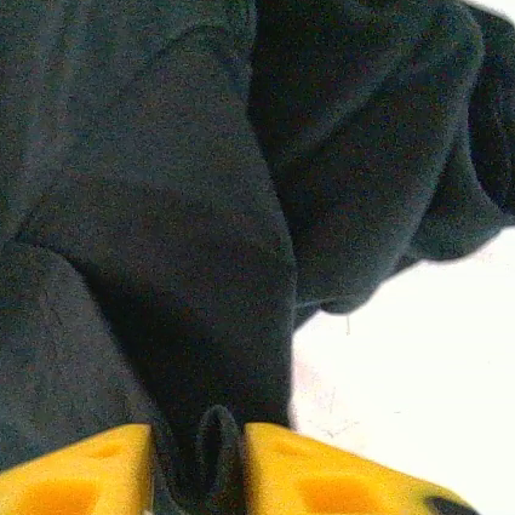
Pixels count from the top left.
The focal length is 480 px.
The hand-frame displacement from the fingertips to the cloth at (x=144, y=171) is 1.6 cm left, 3.4 cm up and 8.2 cm forward.
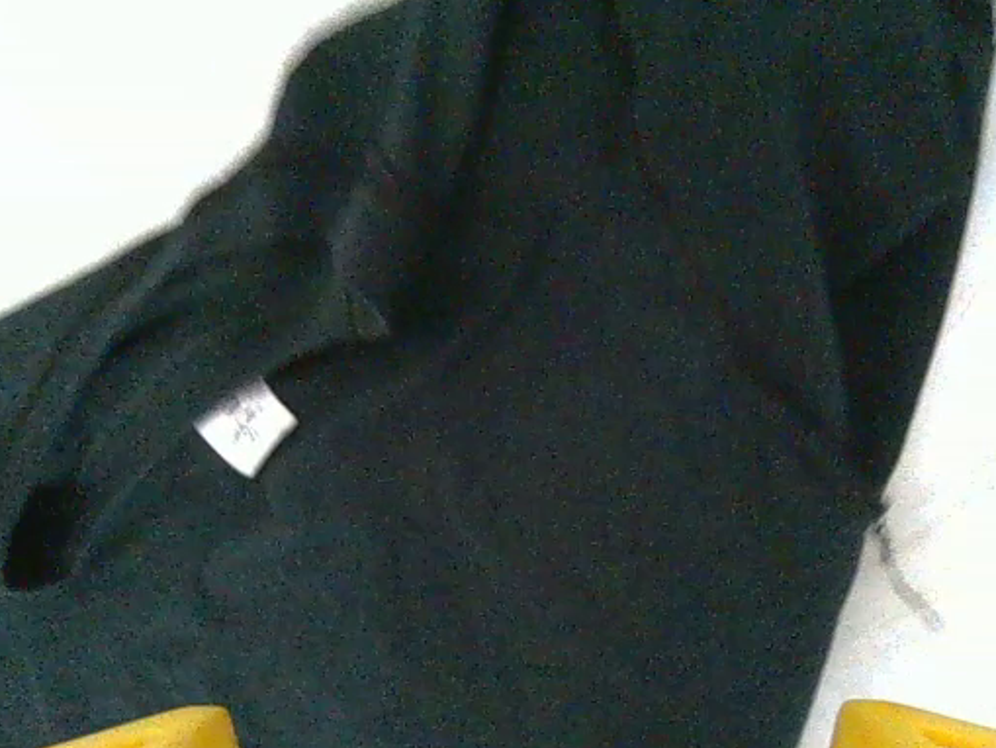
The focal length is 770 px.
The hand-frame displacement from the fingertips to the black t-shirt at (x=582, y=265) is 1.4 cm right, 2.9 cm up and 13.1 cm forward.
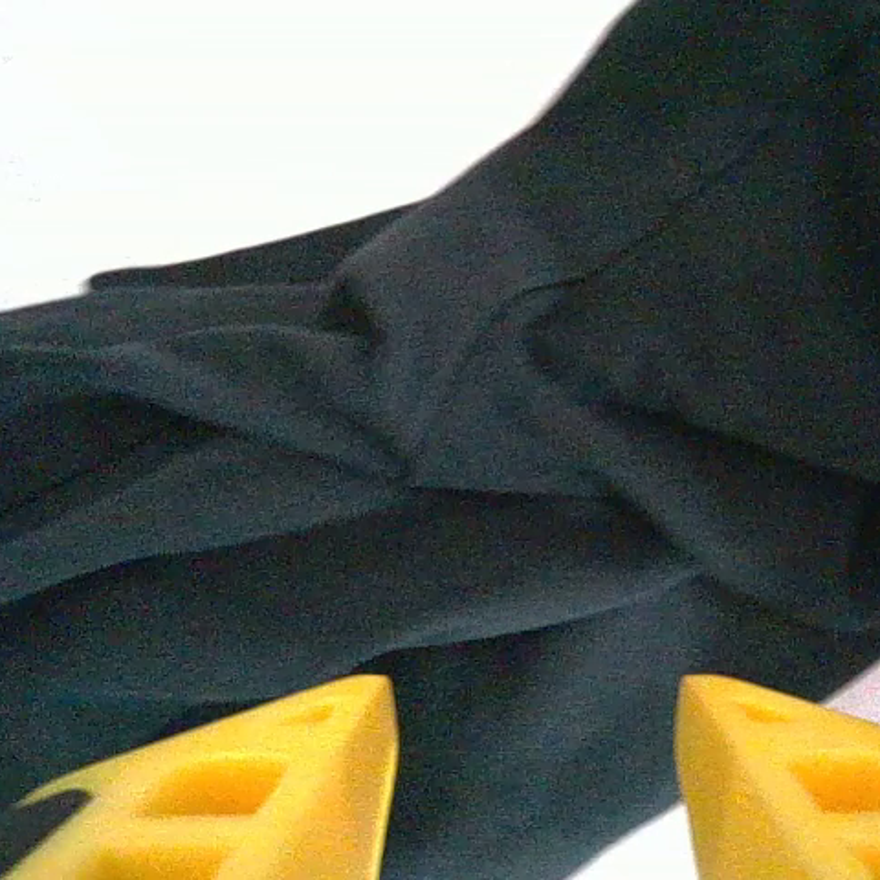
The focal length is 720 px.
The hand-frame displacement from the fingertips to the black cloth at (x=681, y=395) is 3.1 cm right, 1.5 cm up and 7.3 cm forward.
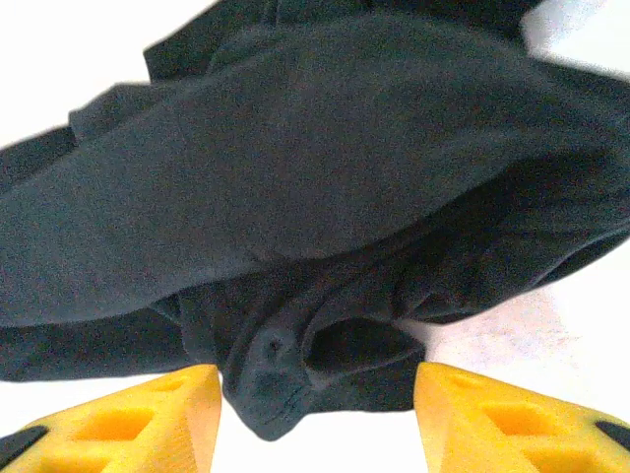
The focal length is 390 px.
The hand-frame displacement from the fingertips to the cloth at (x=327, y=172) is 0.4 cm right, 3.6 cm up and 5.5 cm forward.
